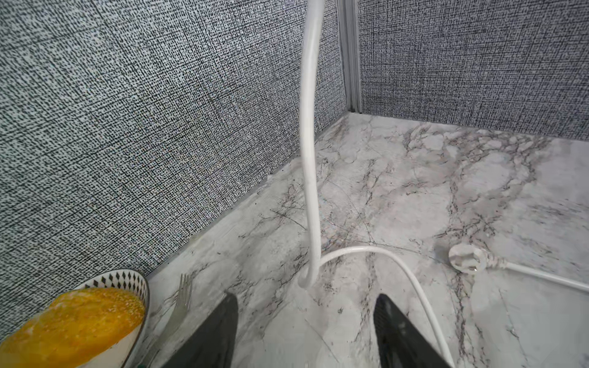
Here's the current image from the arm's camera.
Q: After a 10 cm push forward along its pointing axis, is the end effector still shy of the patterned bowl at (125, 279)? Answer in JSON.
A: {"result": true}
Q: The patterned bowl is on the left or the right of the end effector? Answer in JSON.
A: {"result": "left"}
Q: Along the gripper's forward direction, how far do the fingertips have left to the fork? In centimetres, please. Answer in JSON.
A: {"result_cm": 15.1}
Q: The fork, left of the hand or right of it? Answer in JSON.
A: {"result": "left"}
